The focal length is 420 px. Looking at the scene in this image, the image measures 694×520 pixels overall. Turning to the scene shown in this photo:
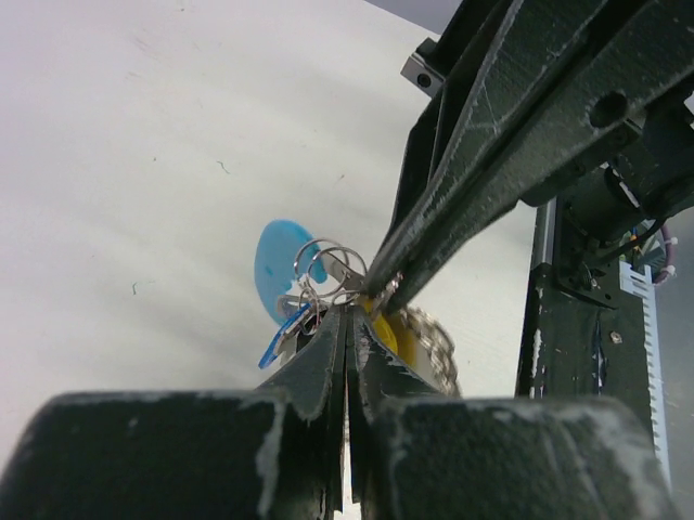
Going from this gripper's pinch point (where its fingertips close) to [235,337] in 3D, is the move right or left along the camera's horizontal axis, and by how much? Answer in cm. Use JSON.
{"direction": "left", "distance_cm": 8.4}

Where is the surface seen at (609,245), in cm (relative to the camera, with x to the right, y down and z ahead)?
(26.5, -1.4, 43.4)

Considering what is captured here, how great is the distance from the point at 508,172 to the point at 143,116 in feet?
1.236

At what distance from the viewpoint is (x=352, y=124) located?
0.450 m

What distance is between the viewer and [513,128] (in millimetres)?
111

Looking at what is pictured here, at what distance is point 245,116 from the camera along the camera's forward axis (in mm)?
418

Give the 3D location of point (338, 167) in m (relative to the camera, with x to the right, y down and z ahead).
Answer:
(-0.014, -0.090, 0.415)

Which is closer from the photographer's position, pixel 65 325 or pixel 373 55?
pixel 65 325

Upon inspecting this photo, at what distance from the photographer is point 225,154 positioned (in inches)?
15.30

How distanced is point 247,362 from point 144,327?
76 millimetres

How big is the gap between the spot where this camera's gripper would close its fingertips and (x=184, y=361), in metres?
0.190

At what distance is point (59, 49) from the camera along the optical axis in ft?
1.315

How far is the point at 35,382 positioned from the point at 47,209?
0.134 meters

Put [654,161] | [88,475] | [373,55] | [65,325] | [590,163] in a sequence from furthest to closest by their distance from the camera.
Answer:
[373,55], [654,161], [65,325], [590,163], [88,475]

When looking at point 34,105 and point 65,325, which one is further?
point 34,105

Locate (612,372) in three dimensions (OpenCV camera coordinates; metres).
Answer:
(0.230, 0.101, 0.372)

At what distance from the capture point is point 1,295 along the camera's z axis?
11.15 inches

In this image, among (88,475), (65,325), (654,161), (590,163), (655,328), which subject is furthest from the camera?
(655,328)

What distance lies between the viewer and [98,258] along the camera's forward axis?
1.022ft

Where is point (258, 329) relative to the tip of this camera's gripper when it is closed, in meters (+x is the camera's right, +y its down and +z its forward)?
(-0.068, 0.034, 0.167)

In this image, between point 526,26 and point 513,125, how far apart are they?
2.3 cm

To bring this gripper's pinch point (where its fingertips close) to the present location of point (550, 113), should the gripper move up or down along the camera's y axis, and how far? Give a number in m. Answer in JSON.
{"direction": "up", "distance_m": 0.056}

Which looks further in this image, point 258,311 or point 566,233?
point 566,233

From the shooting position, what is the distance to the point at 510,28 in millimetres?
103

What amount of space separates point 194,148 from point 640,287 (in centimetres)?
46.4

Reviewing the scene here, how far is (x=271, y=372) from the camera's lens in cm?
8.9
